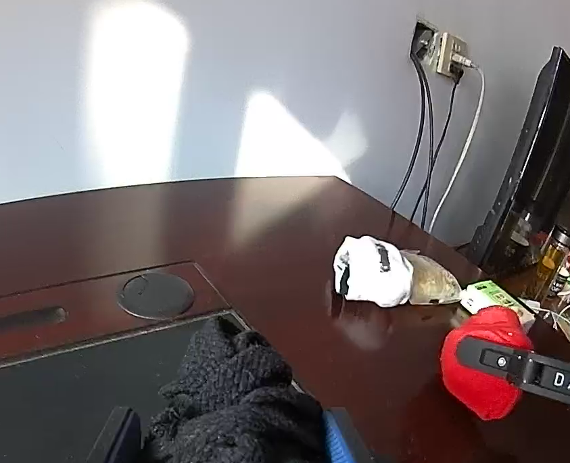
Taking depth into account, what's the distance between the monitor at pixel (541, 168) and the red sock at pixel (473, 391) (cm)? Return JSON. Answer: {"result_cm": 74.0}
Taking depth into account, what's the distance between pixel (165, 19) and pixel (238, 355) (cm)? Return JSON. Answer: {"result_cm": 43.5}
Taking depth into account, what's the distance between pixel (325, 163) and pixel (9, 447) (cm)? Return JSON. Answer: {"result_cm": 60.8}
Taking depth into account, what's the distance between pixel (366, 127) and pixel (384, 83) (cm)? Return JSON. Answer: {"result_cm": 8.6}
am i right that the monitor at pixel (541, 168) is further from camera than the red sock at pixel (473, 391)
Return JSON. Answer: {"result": true}
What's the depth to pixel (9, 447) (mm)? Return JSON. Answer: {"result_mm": 158}
